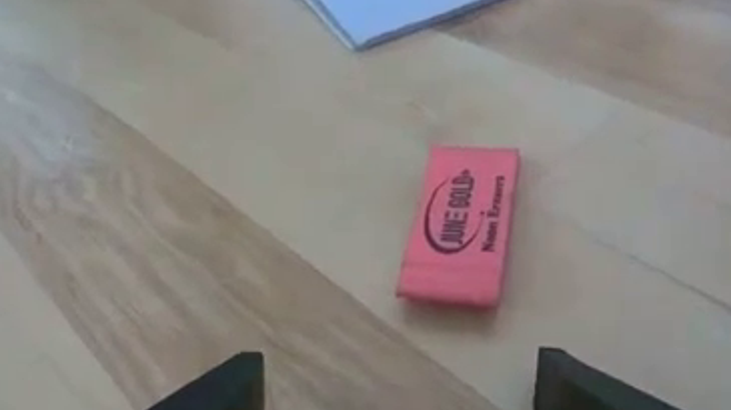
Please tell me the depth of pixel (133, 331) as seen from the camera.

0.12 m

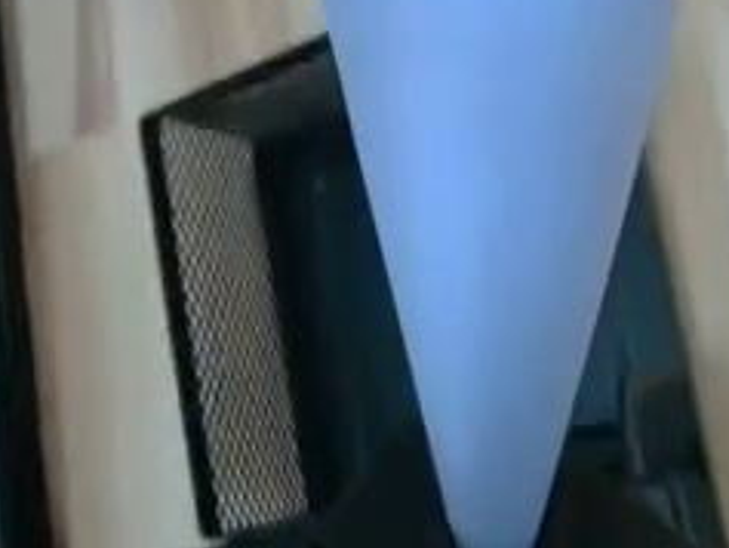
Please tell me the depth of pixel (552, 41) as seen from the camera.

0.08 m

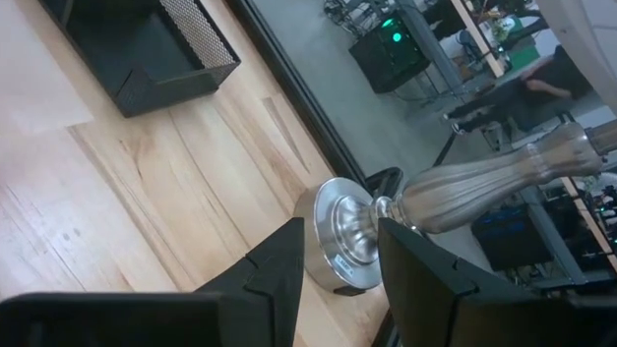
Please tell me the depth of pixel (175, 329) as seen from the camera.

0.04 m

